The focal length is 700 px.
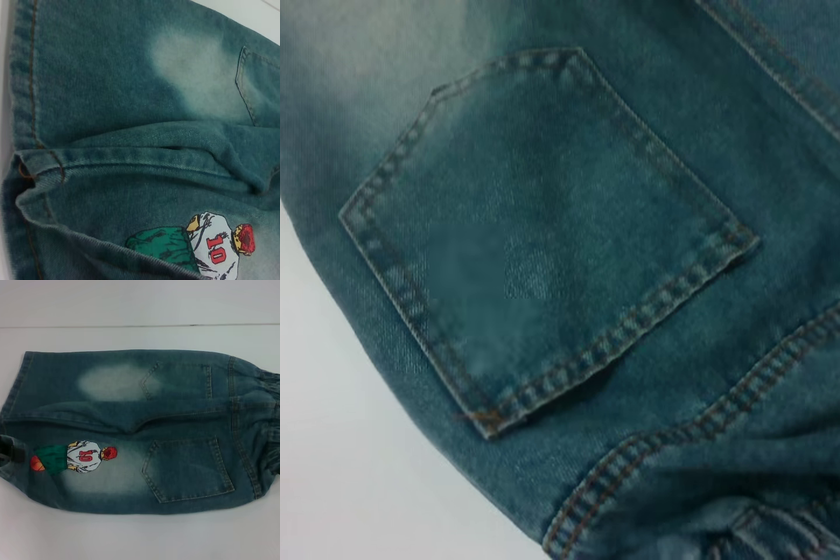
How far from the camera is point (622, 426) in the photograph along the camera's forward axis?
0.232 meters

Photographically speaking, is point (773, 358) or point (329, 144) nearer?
point (773, 358)

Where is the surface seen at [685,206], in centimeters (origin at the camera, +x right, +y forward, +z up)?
(4.5, 25.1, 2.6)

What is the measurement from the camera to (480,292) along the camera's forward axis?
10.08 inches

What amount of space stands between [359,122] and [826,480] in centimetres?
22.1

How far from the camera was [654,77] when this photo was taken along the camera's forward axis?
0.271 metres

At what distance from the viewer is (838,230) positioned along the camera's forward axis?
0.236 m

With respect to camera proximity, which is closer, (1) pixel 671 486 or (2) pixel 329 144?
(1) pixel 671 486

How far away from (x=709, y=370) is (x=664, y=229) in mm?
53

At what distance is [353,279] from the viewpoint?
0.272m

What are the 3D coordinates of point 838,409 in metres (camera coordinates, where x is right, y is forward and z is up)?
(0.087, 0.219, -0.040)

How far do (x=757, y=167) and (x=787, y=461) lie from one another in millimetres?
101

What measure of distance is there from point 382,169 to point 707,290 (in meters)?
0.137

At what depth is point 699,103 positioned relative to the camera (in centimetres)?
26.3

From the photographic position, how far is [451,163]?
0.276m

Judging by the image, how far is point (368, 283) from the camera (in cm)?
26.9

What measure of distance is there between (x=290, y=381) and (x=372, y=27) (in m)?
0.153

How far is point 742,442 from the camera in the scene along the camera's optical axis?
0.222 m

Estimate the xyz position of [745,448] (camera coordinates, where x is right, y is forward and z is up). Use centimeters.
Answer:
(5.8, 22.1, -5.3)

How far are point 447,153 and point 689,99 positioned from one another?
0.312ft
